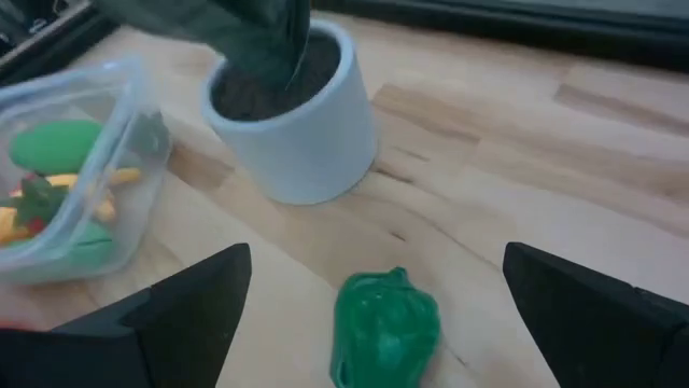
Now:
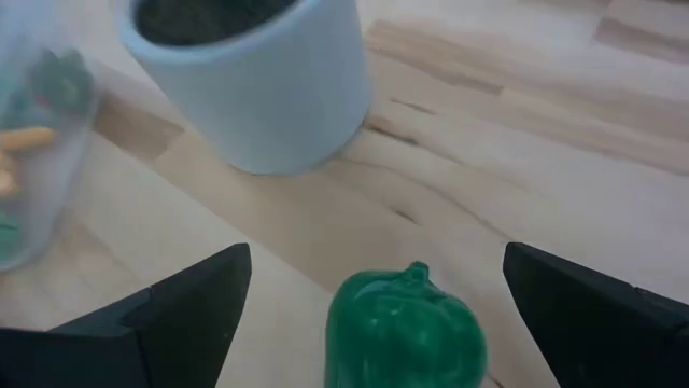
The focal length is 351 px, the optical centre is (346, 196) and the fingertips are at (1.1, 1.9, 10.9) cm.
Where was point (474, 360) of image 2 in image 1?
[429, 330]
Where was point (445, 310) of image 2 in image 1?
[411, 296]
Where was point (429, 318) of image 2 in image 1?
[399, 301]
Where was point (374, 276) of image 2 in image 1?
[366, 275]
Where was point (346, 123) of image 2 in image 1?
[357, 167]
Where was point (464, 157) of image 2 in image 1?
[448, 194]
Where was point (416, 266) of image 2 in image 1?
[396, 269]
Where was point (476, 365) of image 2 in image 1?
[430, 334]
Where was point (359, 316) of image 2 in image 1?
[354, 300]
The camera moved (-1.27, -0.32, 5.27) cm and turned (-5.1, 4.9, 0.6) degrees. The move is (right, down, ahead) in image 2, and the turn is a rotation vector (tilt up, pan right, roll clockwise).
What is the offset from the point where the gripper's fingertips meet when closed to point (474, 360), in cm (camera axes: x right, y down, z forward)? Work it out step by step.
Match in image 1: (429, 330)
Lens distortion: small
Corrected for the turn = (429, 330) rotated by (5.1, -4.9, -0.6) degrees = (397, 293)
Parallax in x = 397 - 474 = -77 px
Pixels from centre = 397 - 346 = 51 px
Depth = (focal length · move right - pixels from centre · move ahead) / parallax = (351 · (-1.27) - 51 · 5.27) / (-77) = (-445.77 - 268.77) / (-77) = -714.54 / (-77) = 9.3 cm
Right of the camera = (x - centre x) · depth / focal length = (474 - 346) · 9.3 / 351 = 3.4 cm
Down from the camera = (y - centre y) · depth / focal length = (360 - 196) · 9.3 / 351 = 4.3 cm
Offset = (right, down, depth) - fingertips = (3.4, 4.3, 9.3) - (1.1, 1.9, 10.9) = (2.3, 2.4, -1.6) cm
Would the fingertips close on that exact spot? maybe
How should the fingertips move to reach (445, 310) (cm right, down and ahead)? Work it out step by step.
Match in image 1: (411, 296)
Lens distortion: small
Corrected for the turn = (411, 296) rotated by (5.1, -4.9, -0.6) degrees = (380, 261)
Parallax in x = 380 - 445 = -65 px
Pixels from centre = 380 - 346 = 34 px
Depth = (focal length · move right - pixels from centre · move ahead) / parallax = (351 · (-1.27) - 34 · 5.27) / (-65) = (-445.77 - 179.18) / (-65) = -624.95 / (-65) = 9.6 cm
Right of the camera = (x - centre x) · depth / focal length = (445 - 346) · 9.6 / 351 = 2.7 cm
Down from the camera = (y - centre y) · depth / focal length = (310 - 196) · 9.6 / 351 = 3.1 cm
Offset = (right, down, depth) - fingertips = (2.7, 3.1, 9.6) - (1.1, 1.9, 10.9) = (1.6, 1.2, -1.3) cm
Would the fingertips close on that exact spot? yes
